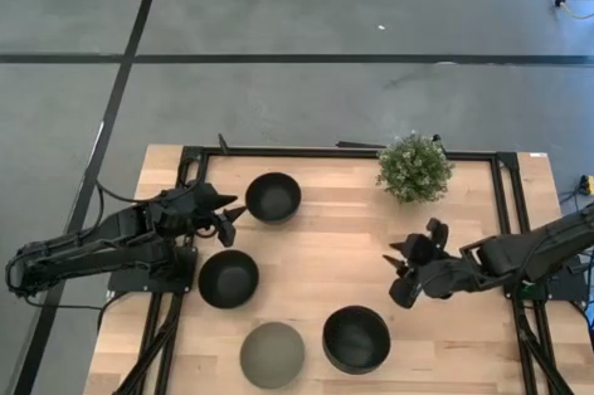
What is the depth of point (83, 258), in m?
0.862
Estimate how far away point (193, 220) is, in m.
0.850
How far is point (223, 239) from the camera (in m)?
0.866
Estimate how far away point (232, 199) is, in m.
0.960
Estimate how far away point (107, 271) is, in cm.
88.7
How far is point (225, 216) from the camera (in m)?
0.889
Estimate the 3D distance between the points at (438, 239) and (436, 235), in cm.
1.5
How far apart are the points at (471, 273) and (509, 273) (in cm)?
6.2
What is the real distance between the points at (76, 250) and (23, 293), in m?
0.159
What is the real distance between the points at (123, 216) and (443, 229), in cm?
63.4
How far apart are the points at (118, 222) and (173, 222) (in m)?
0.104
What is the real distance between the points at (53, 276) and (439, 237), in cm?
79.6
